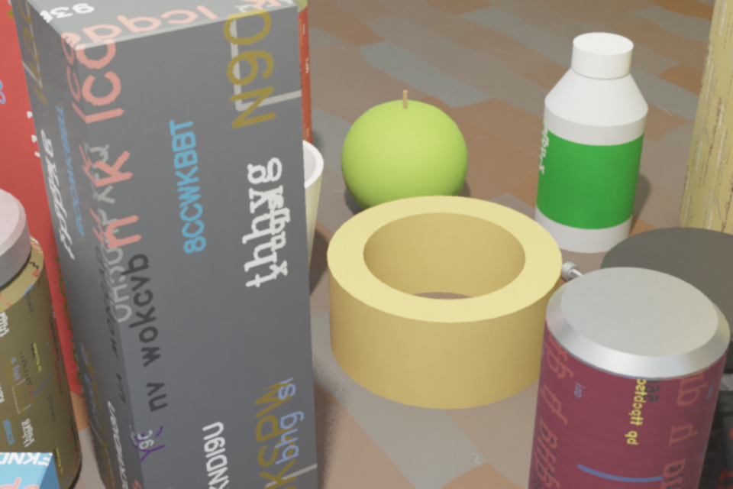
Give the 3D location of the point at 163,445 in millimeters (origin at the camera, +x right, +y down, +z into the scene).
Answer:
(-68, 67, 360)

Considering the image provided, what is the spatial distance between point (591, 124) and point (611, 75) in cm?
2.7

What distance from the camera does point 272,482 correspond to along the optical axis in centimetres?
39.6

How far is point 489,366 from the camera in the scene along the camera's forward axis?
47.0 centimetres

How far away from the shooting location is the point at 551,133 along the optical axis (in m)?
0.57

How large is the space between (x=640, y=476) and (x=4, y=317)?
8.59 inches

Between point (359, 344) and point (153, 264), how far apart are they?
0.569ft

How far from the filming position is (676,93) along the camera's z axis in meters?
0.77

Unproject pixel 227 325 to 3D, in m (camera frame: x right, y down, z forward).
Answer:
(-0.046, 0.027, 0.350)

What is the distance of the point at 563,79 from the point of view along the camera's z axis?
1.851ft

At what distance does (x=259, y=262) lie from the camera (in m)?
0.34

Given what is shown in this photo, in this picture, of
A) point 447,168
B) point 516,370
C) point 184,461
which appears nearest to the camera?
point 184,461

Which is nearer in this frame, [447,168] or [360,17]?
[447,168]

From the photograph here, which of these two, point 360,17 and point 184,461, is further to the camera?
point 360,17

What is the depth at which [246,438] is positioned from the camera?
37.8 cm

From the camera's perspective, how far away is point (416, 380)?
47.3cm

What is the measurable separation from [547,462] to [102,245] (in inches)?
5.93

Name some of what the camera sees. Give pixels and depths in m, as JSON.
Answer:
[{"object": "bottle", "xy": [592, 147], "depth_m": 0.555}]
